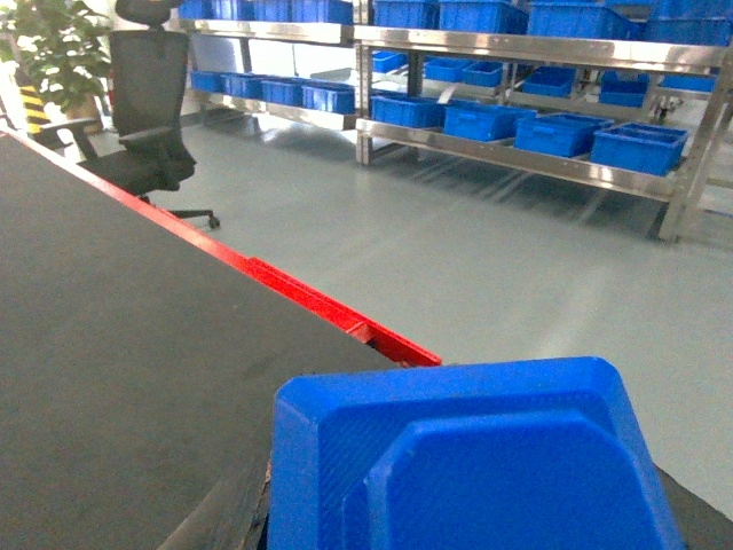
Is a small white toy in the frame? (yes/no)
no
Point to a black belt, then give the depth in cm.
<136, 345>, 49.9 centimetres
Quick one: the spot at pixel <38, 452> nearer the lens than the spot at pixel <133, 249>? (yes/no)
yes
